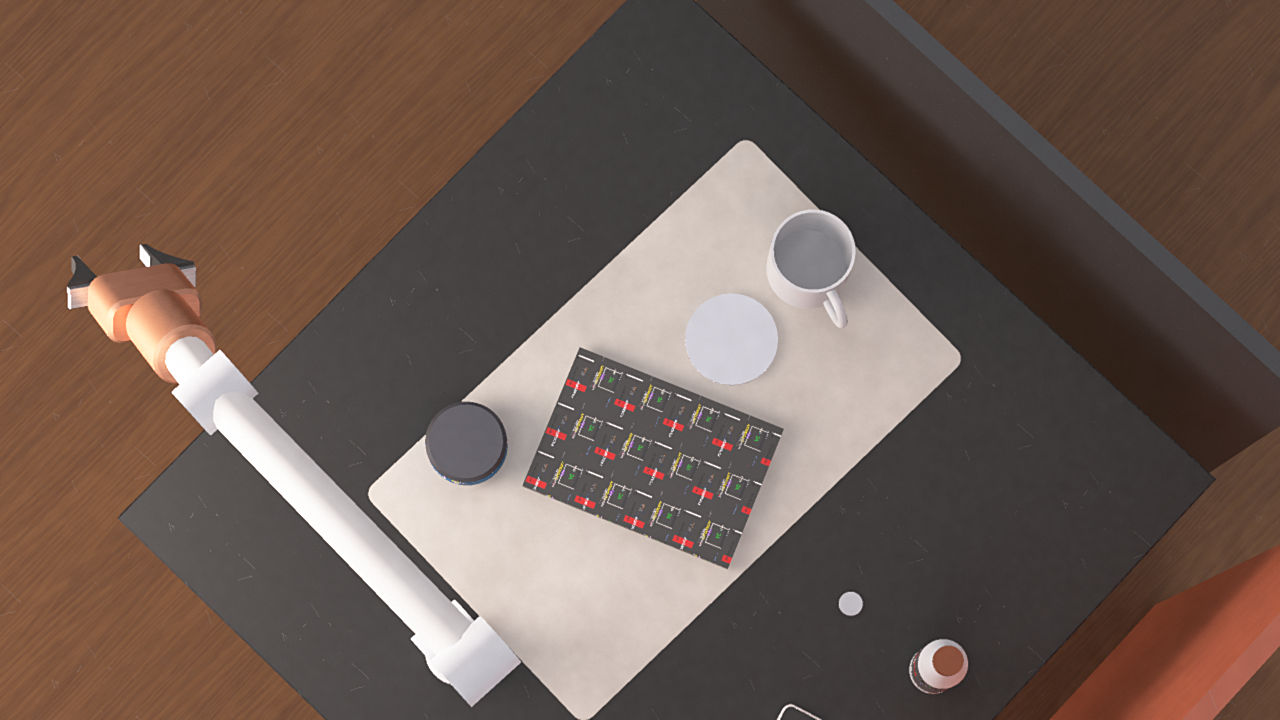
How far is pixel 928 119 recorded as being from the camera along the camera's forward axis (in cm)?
330.4

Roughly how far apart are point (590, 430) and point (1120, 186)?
1.193 m

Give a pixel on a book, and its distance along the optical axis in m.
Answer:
(653, 458), 3.200 m

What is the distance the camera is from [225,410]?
272.1 centimetres

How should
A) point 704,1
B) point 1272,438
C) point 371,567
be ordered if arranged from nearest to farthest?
point 371,567 < point 704,1 < point 1272,438

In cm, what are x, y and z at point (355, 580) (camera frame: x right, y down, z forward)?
(-29.6, 23.0, 318.8)

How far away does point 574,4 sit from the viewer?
4.156 metres

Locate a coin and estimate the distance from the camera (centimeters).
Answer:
(850,603), 318.6 centimeters

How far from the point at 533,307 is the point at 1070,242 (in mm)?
576

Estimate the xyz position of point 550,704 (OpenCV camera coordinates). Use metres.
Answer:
(-0.093, 0.357, 3.169)

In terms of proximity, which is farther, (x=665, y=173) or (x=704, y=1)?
(x=704, y=1)

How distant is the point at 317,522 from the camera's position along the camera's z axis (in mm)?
2673

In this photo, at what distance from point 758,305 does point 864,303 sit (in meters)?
0.113

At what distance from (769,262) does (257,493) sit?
1.926 ft

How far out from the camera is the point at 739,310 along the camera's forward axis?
3.233 meters

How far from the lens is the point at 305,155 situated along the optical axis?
13.515ft

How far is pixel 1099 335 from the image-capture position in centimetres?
347.5

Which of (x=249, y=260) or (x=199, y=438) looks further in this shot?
(x=249, y=260)

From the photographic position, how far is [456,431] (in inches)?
125.14
